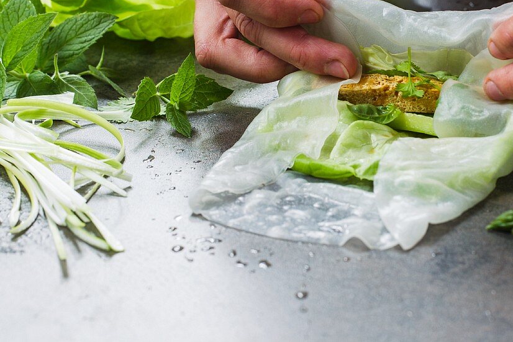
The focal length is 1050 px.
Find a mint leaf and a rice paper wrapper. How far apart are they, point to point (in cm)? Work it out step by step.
Mint leaf: at (73, 38), depth ≈ 57.1 cm
Rice paper wrapper: at (404, 164), depth ≈ 46.4 cm
Offset in the image plane ≈ 18.4 cm
Depth offset = 57.1 - 46.4 = 10.7 cm
Total distance = √(offset in the image plane² + depth offset²) = √(18.4² + 10.7²) = 21.3 cm
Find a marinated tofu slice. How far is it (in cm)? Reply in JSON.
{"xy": [389, 92], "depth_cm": 50.8}
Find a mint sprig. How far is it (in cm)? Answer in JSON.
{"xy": [177, 97], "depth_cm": 52.9}
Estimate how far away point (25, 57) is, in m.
0.549
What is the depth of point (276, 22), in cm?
51.2
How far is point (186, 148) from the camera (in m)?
0.513
